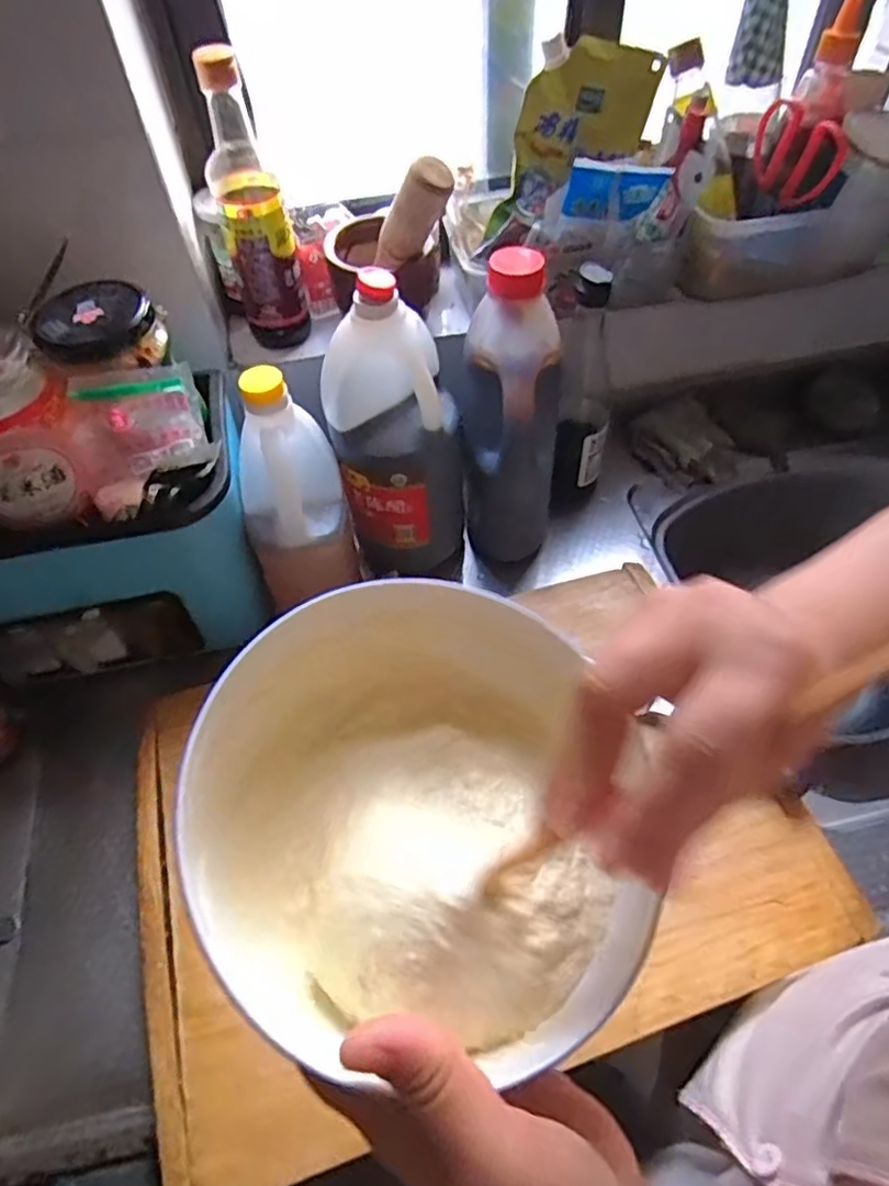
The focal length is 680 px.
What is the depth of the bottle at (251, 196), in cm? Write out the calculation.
Opposite edges: (204, 45), (289, 348)
Real size ≈ 28.5 cm
Size in pixels = √((289 - 204)² + (348 - 45)²) = 315 px
Depth = focal length × real size / size in pixels = 680 × 28.5 / 315 = 61.5 cm
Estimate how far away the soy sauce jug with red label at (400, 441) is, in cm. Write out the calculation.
Opposite edges: (360, 269), (444, 579)
Real size ≈ 28.4 cm
Size in pixels = √((444 - 360)² + (579 - 269)²) = 321 px
Depth = focal length × real size / size in pixels = 680 × 28.4 / 321 = 60.2 cm
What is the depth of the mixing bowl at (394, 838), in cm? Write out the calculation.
Opposite edges: (372, 581), (372, 1089)
Real size ≈ 19.1 cm
Size in pixels = 1089 - 581 = 508 px
Depth = focal length × real size / size in pixels = 680 × 19.1 / 508 = 25.6 cm
